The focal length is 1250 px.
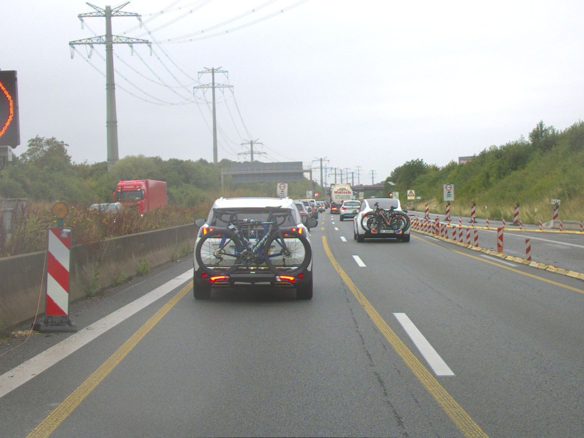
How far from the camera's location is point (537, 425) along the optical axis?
8.57m

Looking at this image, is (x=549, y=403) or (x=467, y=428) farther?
(x=549, y=403)

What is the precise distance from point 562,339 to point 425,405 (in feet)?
16.1

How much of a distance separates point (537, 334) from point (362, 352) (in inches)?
105

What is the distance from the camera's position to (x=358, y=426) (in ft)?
28.1

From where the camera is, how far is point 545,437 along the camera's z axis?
26.6 ft

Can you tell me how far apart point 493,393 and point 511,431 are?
1.68 metres

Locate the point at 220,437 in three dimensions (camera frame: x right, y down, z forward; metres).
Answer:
(-0.46, 1.39, 8.02)

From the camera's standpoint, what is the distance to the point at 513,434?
27.0 ft

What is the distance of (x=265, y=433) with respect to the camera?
8.22 m

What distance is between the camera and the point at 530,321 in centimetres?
1565

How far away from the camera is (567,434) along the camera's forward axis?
8.23m

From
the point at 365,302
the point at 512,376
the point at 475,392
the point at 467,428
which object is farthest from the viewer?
the point at 365,302

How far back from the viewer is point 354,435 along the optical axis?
26.9 ft

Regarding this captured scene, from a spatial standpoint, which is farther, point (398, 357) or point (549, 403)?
point (398, 357)

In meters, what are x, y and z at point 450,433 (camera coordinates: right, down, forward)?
(1.05, 1.41, 8.29)

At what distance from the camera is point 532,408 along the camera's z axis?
916cm

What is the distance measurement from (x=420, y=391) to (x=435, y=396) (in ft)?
0.96

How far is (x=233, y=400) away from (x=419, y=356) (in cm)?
319

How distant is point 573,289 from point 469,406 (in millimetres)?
12435

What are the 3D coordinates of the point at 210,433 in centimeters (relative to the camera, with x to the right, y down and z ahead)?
(-54, 141, 829)

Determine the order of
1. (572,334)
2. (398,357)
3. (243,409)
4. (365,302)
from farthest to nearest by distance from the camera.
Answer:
1. (365,302)
2. (572,334)
3. (398,357)
4. (243,409)

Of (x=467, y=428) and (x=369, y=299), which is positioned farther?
(x=369, y=299)
